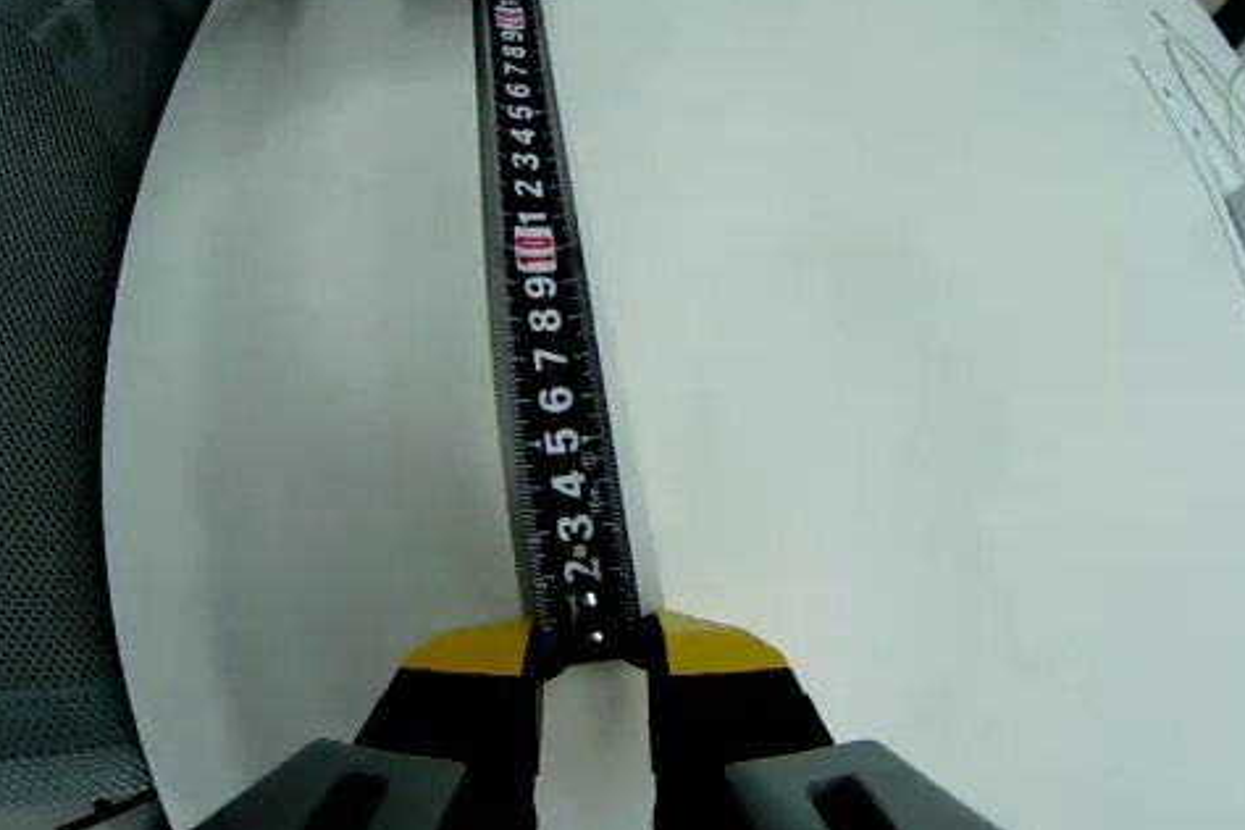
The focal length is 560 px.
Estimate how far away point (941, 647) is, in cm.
11.7
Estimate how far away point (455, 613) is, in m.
0.13
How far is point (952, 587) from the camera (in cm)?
12.2
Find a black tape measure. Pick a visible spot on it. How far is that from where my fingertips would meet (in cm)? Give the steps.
Where the fingertips would meet: pixel (597, 611), depth ≈ 12.5 cm
Black tape measure: pixel (552, 408), depth ≈ 12.9 cm
Forward = object depth - fingertip depth = 12.9 - 12.5 = 0.4 cm
Right of the fingertips ≈ -1.1 cm
Down from the fingertips ≈ -5.0 cm
Distance = √(forward² + right² + down²) = √(0.4² + (-1.1)² + (-5.0)²) = 5.1 cm
